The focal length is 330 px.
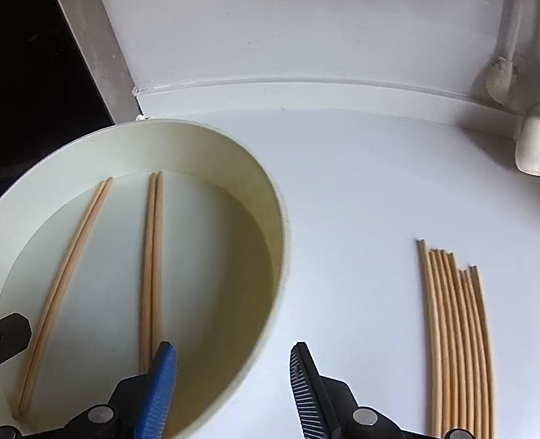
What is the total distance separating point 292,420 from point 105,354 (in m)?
0.142

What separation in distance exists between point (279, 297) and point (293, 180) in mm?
187

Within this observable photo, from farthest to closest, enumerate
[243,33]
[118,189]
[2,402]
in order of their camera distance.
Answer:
[243,33]
[118,189]
[2,402]

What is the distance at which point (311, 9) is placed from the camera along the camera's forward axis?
1.053 ft

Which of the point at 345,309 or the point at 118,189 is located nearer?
the point at 345,309

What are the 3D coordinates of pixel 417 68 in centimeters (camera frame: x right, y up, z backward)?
(18.6, 19.4, -35.7)

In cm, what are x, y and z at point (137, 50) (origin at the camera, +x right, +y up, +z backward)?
(-16.0, 22.6, -36.6)

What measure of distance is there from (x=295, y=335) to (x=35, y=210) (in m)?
0.281

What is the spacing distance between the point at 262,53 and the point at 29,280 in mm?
357

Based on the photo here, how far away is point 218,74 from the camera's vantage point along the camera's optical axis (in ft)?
1.298

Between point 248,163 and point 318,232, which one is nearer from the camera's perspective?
point 248,163

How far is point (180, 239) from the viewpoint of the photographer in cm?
26.1

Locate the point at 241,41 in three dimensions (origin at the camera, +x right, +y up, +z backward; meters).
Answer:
(-0.028, 0.217, -0.359)

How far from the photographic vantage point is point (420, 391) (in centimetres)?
19.8

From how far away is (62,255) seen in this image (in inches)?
10.29

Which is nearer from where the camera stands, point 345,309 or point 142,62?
point 345,309

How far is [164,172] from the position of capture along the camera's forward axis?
31.1 cm

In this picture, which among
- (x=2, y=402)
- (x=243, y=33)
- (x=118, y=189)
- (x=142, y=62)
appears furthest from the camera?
(x=142, y=62)

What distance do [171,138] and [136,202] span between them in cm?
6.8

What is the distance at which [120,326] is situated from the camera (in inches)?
8.46

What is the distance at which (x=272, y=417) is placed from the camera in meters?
0.194

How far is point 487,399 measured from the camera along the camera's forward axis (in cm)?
18.3

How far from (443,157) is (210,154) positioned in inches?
10.46
